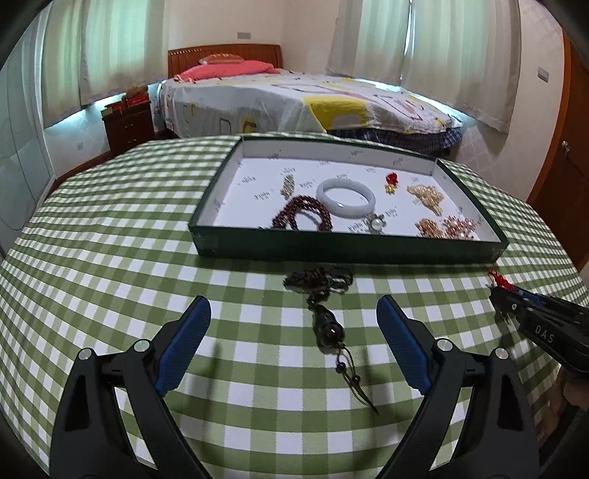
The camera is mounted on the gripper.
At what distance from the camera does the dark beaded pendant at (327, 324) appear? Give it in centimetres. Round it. Roughly 13 centimetres.
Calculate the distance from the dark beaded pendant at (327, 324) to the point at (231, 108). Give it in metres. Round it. Roughly 0.76 metres.
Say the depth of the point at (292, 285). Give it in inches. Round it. Roughly 7 inches.
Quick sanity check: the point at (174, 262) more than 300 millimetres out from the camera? Nope.
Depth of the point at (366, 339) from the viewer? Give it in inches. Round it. Roughly 5 inches.
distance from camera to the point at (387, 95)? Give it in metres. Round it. Roughly 0.93 metres.
